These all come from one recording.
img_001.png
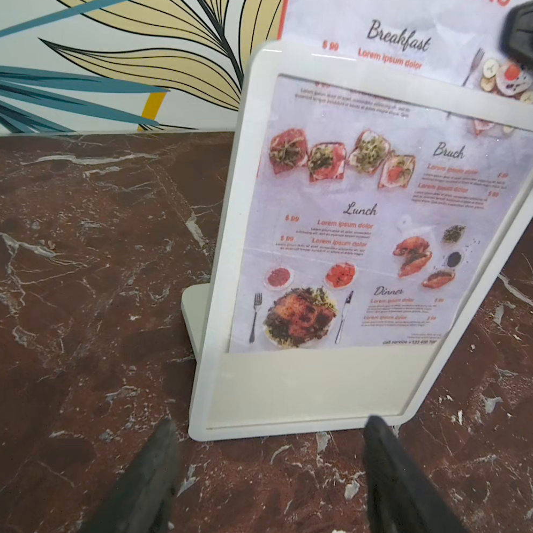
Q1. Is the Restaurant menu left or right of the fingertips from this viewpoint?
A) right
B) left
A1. A) right

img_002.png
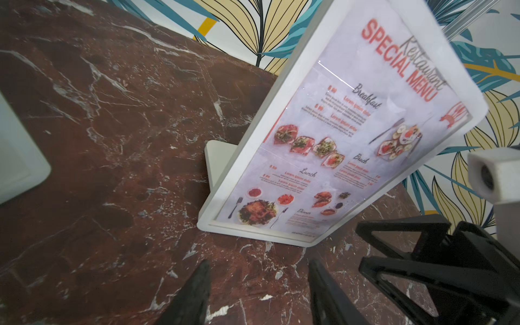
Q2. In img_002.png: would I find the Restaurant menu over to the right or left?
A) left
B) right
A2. B) right

